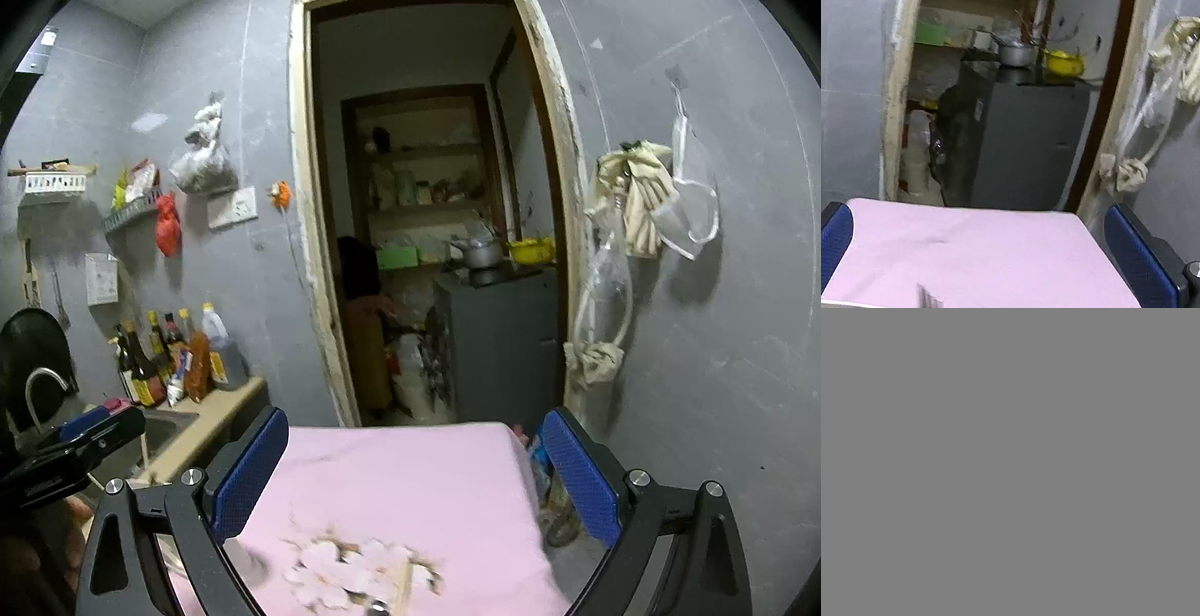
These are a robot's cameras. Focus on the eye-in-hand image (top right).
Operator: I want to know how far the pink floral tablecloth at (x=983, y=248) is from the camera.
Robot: 490 mm
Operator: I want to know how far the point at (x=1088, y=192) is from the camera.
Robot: 1102 mm
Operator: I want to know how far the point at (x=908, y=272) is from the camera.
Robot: 391 mm
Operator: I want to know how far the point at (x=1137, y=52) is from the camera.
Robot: 892 mm
